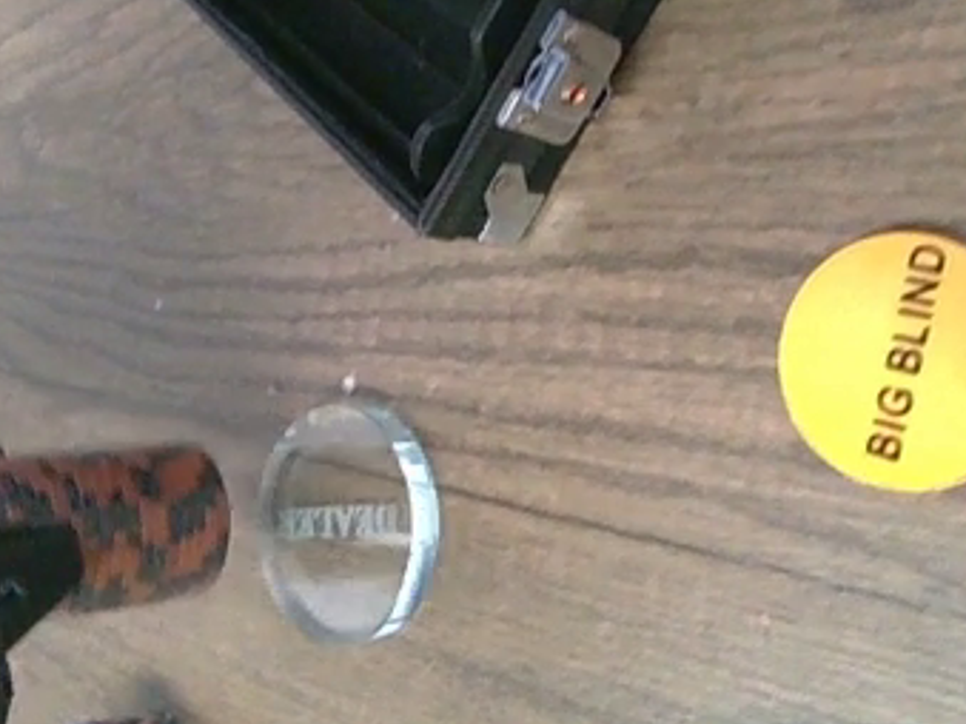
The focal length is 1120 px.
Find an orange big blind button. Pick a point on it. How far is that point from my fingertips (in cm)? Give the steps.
Where the fingertips would meet: at (514, 649), depth ≈ 9.5 cm
Orange big blind button: at (910, 340), depth ≈ 20.3 cm
Ahead = object depth - fingertip depth = 20.3 - 9.5 = 10.8 cm
Right of the fingertips ≈ 7.4 cm
Down from the fingertips ≈ -1.7 cm
Straight-line distance = √(ahead² + right² + down²) = √(10.8² + 7.4² + (-1.7)²) = 13.2 cm
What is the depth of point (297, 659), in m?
0.30
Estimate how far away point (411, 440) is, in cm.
28.5
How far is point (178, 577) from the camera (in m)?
0.28
